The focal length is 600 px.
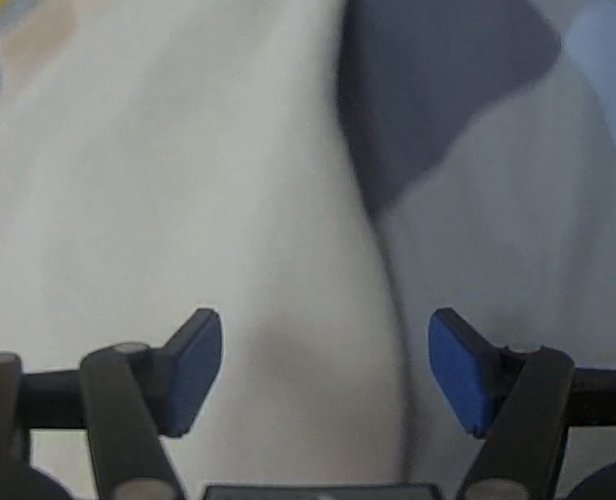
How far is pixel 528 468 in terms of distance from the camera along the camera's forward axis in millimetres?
64

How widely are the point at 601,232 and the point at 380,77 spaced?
129 millimetres

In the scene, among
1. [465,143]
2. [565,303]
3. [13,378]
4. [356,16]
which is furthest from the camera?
[356,16]

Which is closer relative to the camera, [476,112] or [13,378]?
[13,378]

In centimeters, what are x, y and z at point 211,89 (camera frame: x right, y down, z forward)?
(-4.9, -8.0, 29.3)

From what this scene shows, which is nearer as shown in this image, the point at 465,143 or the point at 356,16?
the point at 465,143

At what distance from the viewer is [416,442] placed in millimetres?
191

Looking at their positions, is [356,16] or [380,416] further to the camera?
[356,16]

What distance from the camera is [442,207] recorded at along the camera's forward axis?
0.712 ft

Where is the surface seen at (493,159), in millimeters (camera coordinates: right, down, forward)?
(67, -32, 208)

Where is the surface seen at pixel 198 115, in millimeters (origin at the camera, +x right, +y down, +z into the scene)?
(-55, -66, 291)

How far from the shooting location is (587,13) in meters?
0.200

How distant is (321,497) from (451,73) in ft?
0.682

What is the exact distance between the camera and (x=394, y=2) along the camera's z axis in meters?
0.271

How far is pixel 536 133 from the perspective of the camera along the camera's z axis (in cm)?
19.9

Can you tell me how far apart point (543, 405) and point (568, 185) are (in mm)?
126

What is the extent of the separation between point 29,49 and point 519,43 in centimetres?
49.9

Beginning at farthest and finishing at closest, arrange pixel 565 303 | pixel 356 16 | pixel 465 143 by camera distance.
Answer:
1. pixel 356 16
2. pixel 465 143
3. pixel 565 303

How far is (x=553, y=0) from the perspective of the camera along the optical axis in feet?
0.696

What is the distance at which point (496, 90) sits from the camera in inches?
8.54

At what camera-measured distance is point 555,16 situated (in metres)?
0.210

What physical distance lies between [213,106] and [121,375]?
0.712ft

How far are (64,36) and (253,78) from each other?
0.337 meters
